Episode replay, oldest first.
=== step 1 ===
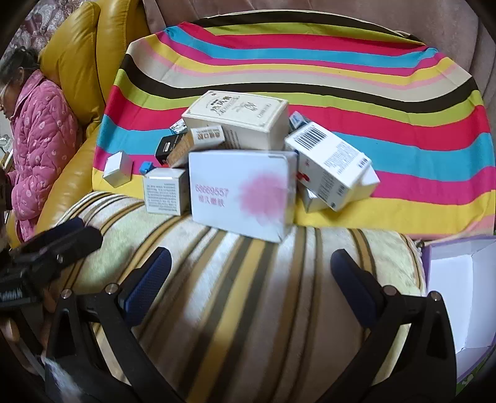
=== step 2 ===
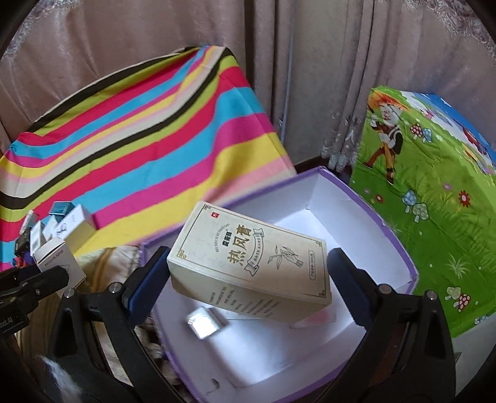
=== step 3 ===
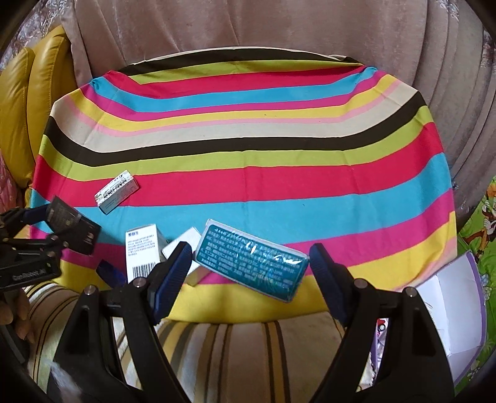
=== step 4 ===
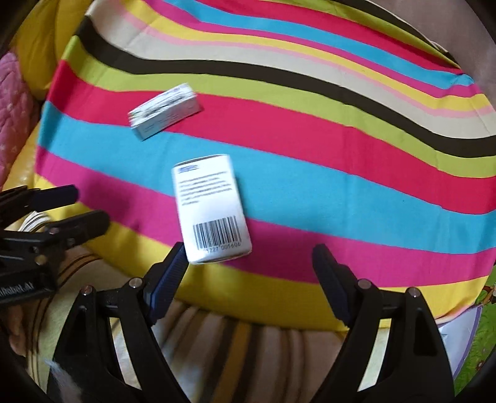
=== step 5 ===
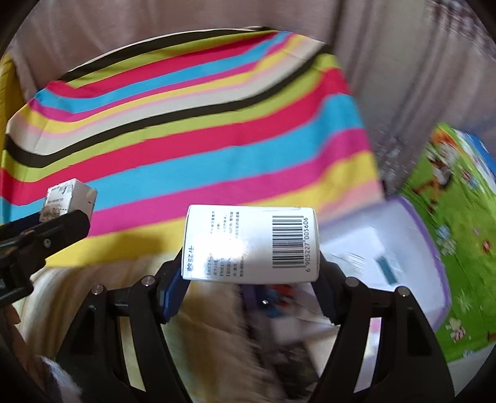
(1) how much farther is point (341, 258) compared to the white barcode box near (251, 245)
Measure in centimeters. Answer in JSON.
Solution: {"result_cm": 17.8}
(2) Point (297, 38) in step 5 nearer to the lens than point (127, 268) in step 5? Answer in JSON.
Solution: {"result": false}
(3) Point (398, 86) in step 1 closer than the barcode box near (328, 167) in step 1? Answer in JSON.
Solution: {"result": false}
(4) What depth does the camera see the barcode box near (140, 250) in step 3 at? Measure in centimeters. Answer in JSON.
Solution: {"result_cm": 16.0}
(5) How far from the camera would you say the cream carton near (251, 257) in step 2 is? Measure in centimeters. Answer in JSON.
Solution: {"result_cm": 10.1}
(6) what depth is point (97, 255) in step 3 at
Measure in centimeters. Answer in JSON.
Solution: {"result_cm": 18.8}
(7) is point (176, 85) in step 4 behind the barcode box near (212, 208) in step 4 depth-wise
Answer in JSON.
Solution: {"result": true}
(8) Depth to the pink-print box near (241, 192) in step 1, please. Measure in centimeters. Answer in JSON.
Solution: {"result_cm": 14.2}
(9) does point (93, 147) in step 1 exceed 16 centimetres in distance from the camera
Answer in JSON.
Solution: {"result": true}
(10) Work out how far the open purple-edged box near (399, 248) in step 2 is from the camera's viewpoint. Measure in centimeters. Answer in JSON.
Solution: {"result_cm": 19.8}
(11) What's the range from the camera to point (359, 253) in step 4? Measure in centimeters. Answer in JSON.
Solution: {"result_cm": 14.4}
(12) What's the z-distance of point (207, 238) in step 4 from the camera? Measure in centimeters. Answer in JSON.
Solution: {"result_cm": 10.7}
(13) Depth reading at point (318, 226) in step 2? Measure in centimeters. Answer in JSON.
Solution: {"result_cm": 34.7}
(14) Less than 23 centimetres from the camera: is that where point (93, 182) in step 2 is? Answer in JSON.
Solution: {"result": false}
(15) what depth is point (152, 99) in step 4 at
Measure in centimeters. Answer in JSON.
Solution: {"result_cm": 16.9}
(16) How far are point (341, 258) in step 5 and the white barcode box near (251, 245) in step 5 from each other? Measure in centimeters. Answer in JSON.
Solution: {"result_cm": 24.1}
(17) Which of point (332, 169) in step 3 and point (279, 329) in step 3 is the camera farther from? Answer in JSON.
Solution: {"result": "point (332, 169) in step 3"}
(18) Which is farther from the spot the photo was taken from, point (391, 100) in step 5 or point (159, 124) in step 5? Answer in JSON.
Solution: {"result": "point (391, 100) in step 5"}
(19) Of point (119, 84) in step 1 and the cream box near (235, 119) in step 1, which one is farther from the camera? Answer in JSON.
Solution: {"result": "point (119, 84) in step 1"}
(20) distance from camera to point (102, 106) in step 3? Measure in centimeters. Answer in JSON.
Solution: {"result_cm": 36.0}
